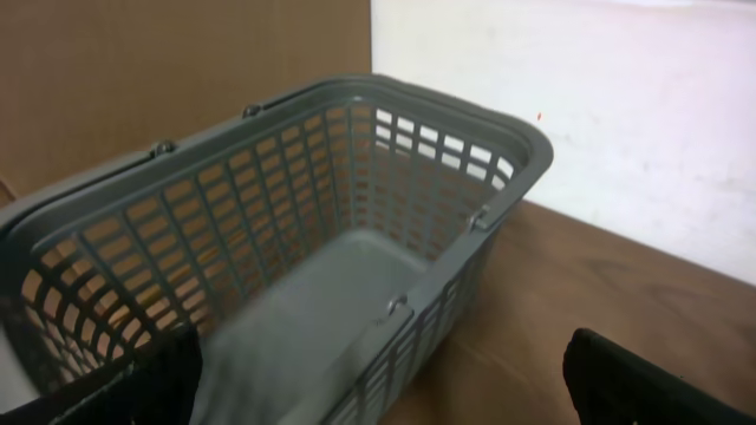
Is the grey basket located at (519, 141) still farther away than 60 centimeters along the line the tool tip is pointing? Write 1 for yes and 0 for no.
0

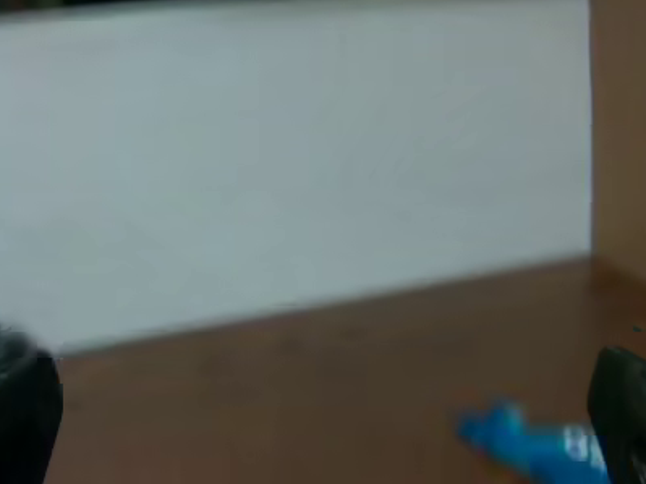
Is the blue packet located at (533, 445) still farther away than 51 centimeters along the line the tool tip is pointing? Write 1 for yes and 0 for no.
0

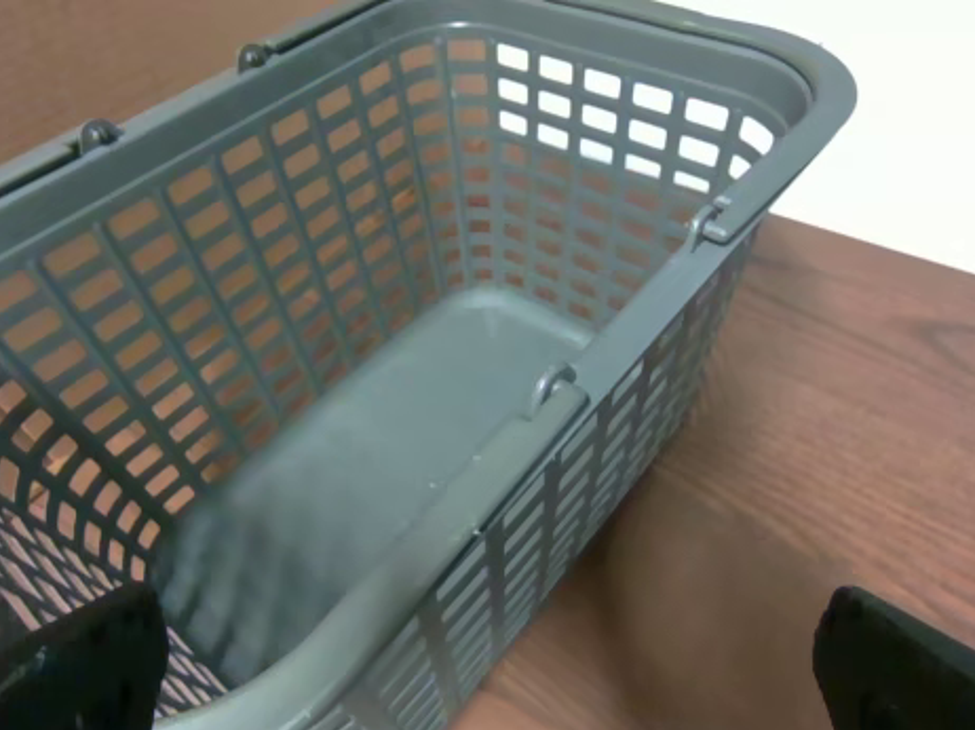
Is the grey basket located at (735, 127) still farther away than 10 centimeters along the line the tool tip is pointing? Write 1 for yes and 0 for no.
1

